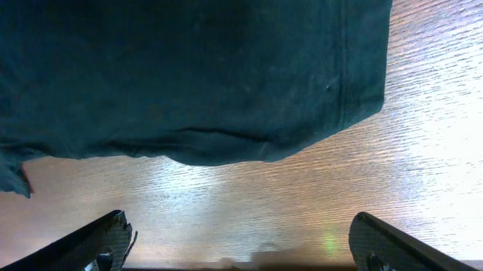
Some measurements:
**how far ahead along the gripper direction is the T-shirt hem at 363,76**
7.0 centimetres.

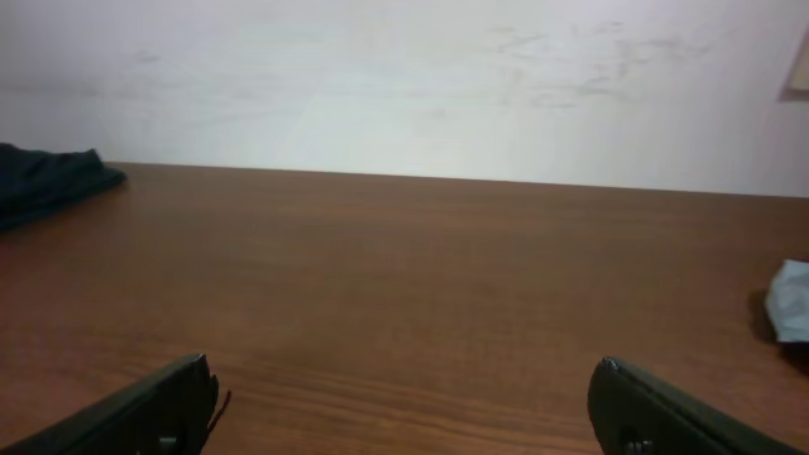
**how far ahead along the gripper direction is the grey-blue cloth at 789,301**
20.6 centimetres.

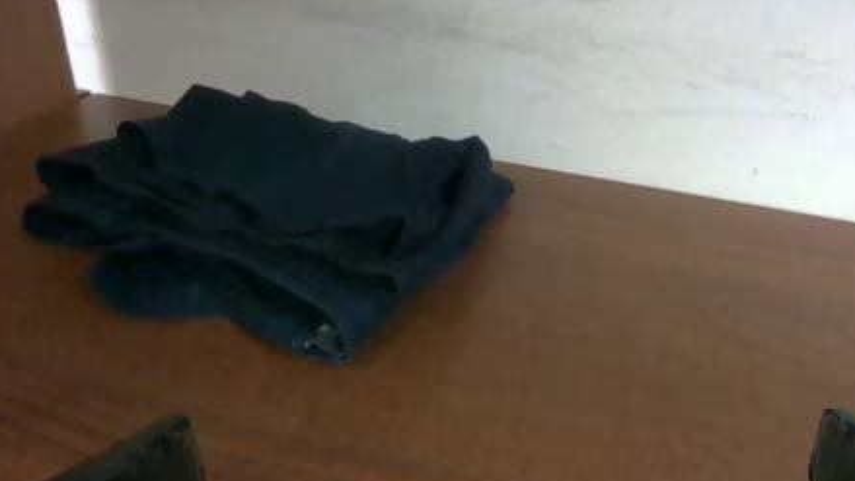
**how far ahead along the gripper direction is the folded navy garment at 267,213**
29.7 centimetres.

